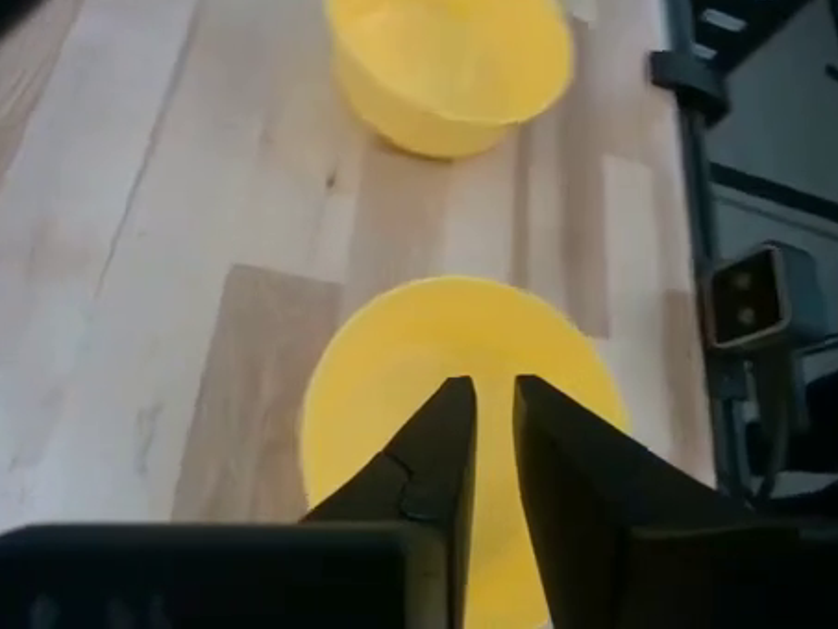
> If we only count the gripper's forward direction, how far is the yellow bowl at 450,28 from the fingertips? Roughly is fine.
About 10 in.
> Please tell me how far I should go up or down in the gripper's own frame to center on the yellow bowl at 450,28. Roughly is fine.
3 in up.
